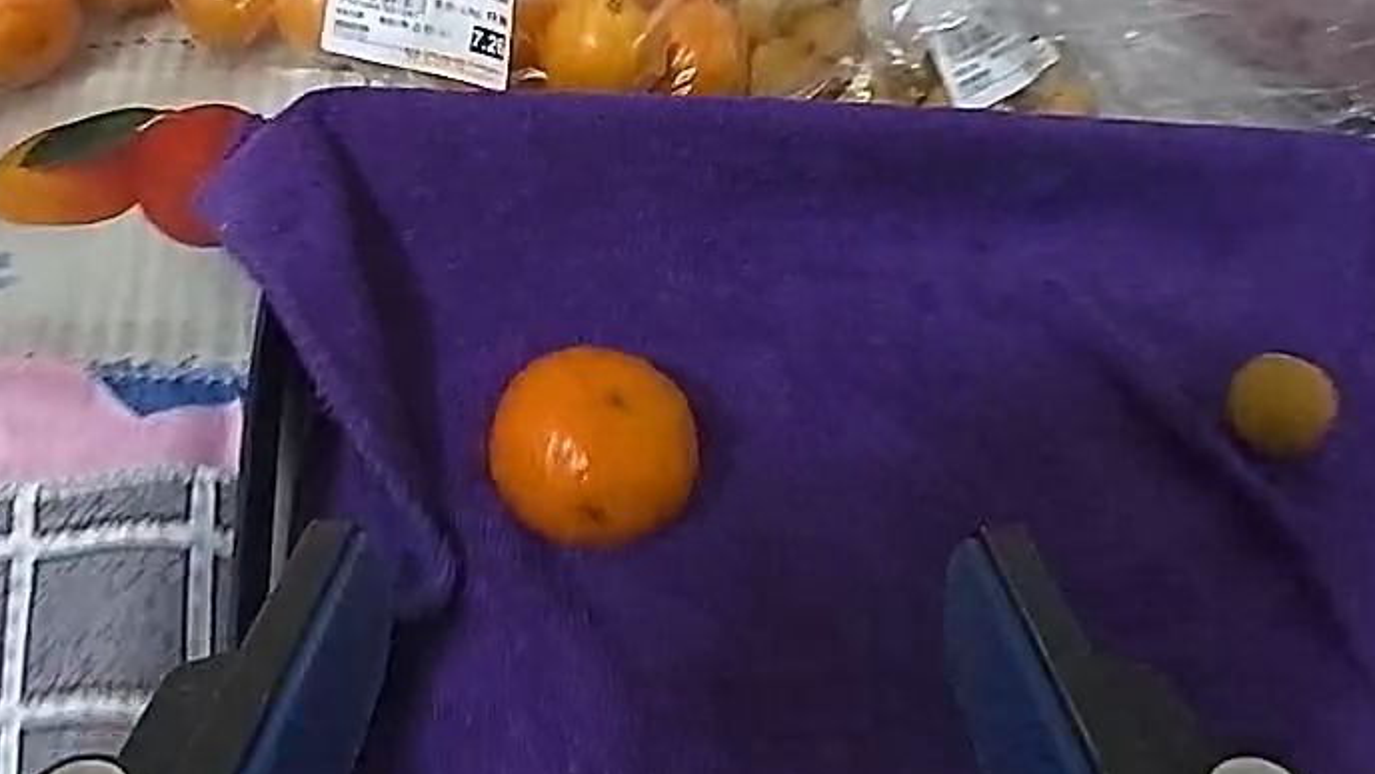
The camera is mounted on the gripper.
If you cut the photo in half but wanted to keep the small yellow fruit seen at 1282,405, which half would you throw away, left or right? Left
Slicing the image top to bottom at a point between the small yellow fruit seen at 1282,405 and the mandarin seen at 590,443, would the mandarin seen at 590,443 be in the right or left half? Left
